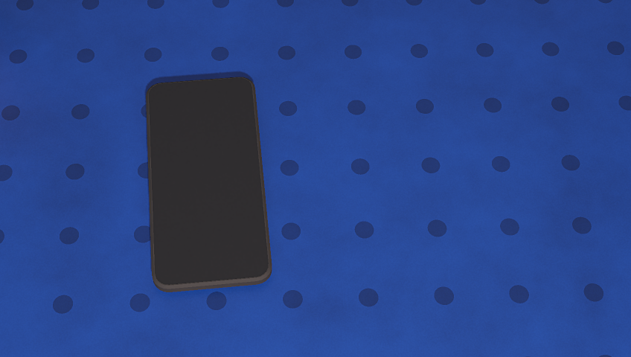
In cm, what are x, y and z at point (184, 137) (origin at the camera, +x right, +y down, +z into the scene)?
(-8.3, -2.6, 66.1)

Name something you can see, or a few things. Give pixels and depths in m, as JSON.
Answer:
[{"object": "phone", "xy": [206, 185], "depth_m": 0.644}]

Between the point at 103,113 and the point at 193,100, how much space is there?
5.9 centimetres

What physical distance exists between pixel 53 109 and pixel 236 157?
4.96 inches

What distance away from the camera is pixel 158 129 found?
2.176 ft

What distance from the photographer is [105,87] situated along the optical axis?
0.69 metres

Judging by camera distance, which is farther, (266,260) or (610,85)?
(610,85)

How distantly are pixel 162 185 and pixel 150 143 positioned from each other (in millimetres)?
31

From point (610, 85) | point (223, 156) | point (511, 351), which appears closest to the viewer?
point (511, 351)

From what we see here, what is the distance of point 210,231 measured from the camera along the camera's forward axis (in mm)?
628

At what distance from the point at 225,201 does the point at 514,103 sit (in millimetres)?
202

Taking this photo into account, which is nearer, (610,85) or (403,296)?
(403,296)

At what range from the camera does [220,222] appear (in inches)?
24.87

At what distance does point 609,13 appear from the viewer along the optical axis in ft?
2.39

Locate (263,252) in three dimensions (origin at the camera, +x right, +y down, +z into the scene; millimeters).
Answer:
(-31, 44, 622)

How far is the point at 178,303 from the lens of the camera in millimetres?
614

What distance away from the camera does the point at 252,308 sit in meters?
0.61

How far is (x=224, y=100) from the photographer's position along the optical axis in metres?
0.68
